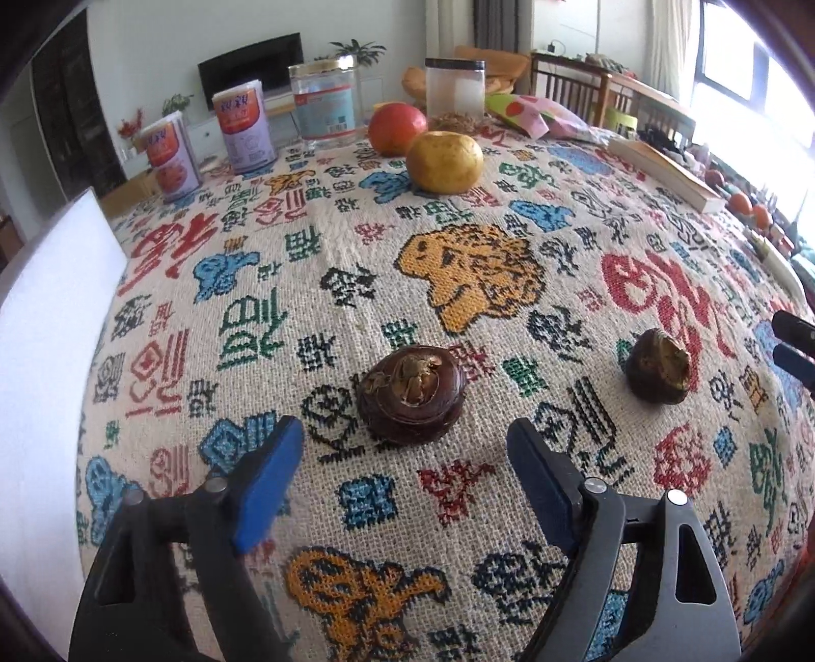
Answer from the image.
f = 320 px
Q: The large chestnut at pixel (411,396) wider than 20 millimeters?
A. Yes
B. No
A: A. Yes
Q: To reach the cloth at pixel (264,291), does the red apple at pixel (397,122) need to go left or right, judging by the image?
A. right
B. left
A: B. left
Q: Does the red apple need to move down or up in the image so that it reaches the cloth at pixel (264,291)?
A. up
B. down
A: B. down
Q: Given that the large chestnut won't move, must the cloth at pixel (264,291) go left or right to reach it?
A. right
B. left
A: A. right
